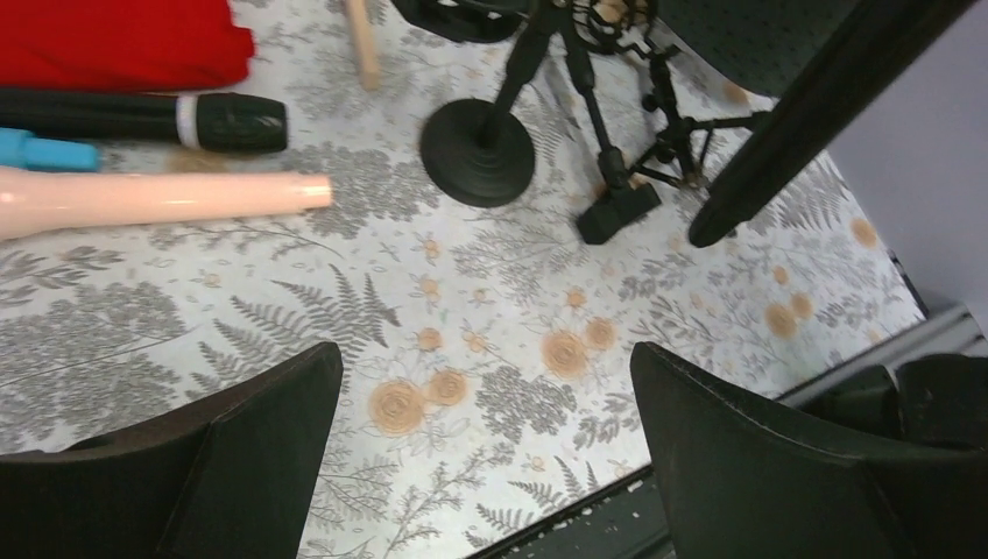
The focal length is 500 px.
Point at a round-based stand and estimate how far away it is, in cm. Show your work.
Position in the image: (481, 174)
Opposite edges: (426, 125), (529, 182)
Size in the image = sqrt((529 - 426)^2 + (182 - 125)^2) = 118 px
Physical size ≈ 10.4 cm
Depth = focal length * physical size / size in the image = 500 * 10.4 / 118 = 44.1 cm
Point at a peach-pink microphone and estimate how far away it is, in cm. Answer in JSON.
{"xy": [49, 200], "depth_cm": 30.2}
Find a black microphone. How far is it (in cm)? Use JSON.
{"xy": [227, 122], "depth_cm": 35.4}
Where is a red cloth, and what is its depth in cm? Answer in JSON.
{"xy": [87, 46], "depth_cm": 35.1}
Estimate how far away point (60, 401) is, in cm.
30.0
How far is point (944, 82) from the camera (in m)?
0.595
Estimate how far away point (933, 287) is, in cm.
65.8
